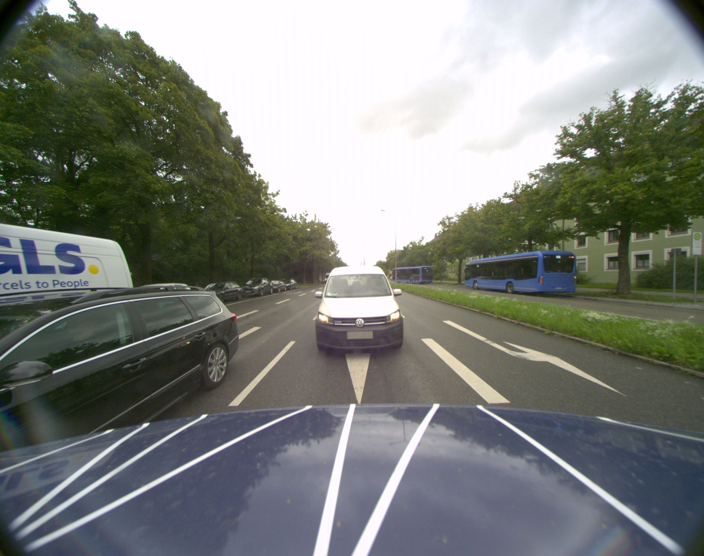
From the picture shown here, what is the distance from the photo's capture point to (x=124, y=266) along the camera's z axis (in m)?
6.03

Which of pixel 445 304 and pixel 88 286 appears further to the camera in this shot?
pixel 445 304

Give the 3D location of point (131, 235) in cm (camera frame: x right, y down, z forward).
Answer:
(-2031, -412, 2258)

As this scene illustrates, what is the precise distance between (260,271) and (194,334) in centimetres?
3910

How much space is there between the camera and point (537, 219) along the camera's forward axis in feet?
60.4

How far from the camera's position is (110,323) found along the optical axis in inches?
90.8

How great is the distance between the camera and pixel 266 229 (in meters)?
20.1

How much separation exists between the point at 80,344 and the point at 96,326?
0.99ft

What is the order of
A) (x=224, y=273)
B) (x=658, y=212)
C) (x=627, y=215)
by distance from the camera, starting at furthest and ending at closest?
(x=224, y=273) → (x=627, y=215) → (x=658, y=212)

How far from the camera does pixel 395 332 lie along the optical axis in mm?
4589

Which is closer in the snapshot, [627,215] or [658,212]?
[658,212]

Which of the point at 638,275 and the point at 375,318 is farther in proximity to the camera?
the point at 638,275

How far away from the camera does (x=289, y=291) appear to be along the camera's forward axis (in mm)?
28550

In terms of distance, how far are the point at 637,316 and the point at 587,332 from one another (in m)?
7.28

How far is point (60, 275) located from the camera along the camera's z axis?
4645 mm

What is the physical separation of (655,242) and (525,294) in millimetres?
15099

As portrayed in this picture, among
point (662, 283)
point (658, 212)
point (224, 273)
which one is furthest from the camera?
point (224, 273)

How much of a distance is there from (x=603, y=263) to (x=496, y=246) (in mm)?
11423

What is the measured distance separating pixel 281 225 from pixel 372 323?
25895 millimetres

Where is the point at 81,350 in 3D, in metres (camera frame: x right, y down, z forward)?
(-2.56, 0.66, 2.32)

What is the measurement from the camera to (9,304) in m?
3.92

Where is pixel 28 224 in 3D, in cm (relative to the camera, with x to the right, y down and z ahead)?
(-2311, -397, 1761)

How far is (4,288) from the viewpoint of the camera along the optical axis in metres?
3.88
